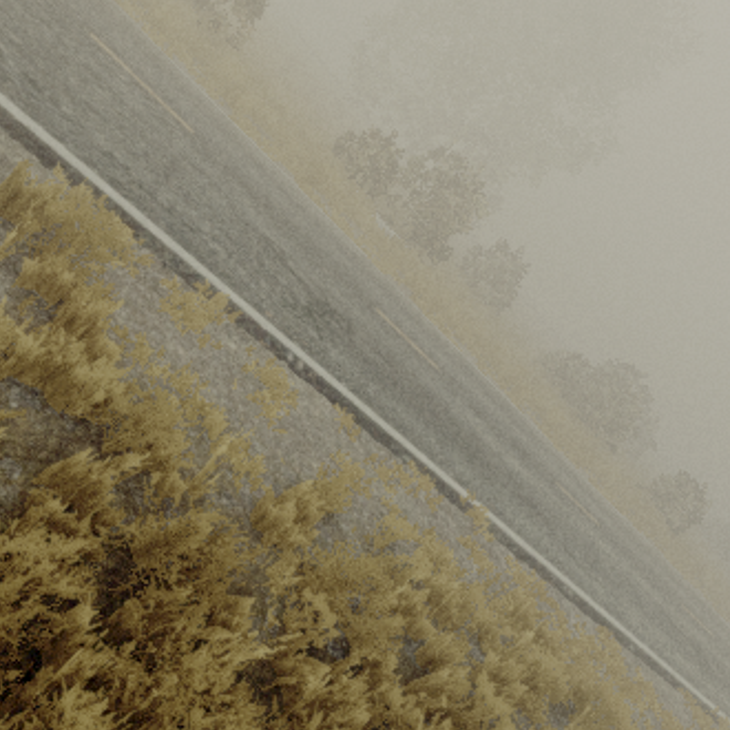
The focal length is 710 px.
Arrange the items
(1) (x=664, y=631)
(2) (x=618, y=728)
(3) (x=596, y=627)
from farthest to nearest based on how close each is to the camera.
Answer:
(1) (x=664, y=631)
(3) (x=596, y=627)
(2) (x=618, y=728)

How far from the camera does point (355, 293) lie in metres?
11.5

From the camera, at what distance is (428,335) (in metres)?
14.5

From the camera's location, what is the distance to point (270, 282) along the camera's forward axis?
28.3ft

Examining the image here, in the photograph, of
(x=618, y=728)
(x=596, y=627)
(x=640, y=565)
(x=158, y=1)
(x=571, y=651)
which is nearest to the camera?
(x=618, y=728)

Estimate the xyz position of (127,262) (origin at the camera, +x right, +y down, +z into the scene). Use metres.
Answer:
(-2.06, -0.93, 6.24)

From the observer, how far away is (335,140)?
2459 centimetres

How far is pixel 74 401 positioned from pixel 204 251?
3.49 metres

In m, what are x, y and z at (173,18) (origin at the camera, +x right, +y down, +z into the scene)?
(-4.14, -7.58, 14.99)

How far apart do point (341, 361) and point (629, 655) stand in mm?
6892

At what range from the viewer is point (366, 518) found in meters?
6.99

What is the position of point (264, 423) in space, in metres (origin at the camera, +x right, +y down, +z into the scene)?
(-0.90, 0.50, 6.57)

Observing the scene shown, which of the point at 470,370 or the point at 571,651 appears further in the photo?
the point at 470,370

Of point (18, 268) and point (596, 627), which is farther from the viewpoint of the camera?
point (596, 627)

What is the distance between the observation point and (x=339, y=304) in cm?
1035

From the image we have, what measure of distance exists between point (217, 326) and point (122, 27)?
6.75 m

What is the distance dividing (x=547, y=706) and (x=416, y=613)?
200cm

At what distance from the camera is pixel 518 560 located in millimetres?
9968

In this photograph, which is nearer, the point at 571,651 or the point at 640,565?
the point at 571,651

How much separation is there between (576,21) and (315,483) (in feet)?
110
